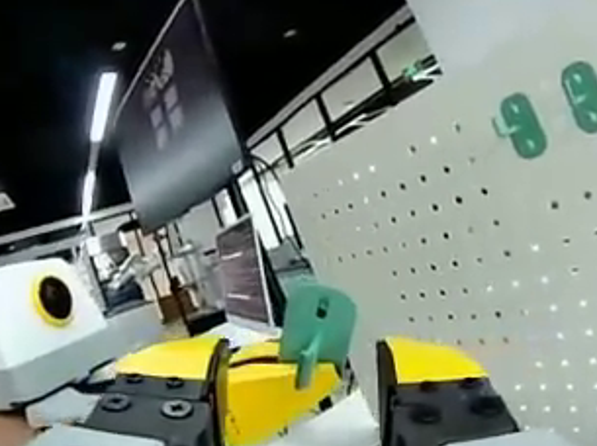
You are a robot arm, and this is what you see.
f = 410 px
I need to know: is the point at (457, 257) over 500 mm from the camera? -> No.
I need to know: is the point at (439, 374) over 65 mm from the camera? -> Yes.
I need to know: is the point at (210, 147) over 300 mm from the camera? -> Yes.
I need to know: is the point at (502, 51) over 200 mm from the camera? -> Yes.
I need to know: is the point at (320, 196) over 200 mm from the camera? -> Yes.
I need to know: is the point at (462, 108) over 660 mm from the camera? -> No.
